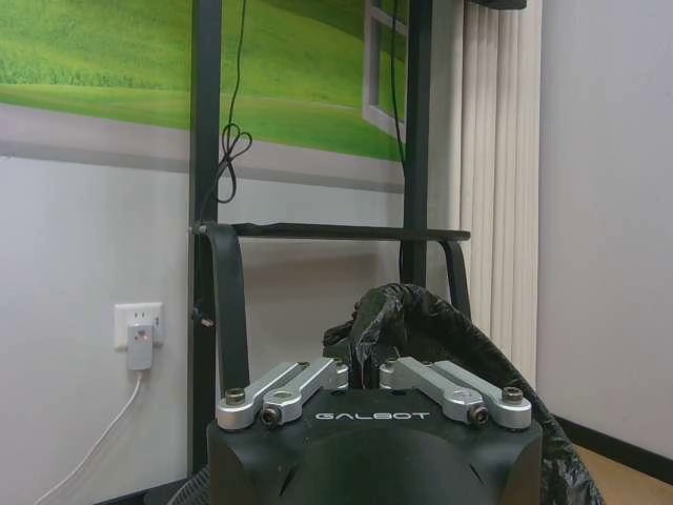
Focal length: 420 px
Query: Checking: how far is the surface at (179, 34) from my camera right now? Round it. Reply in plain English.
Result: Looks like 81 centimetres.
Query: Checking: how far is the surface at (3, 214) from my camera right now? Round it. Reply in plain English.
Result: Looks like 68 centimetres.
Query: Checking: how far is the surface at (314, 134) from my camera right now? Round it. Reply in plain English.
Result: Looks like 98 centimetres.
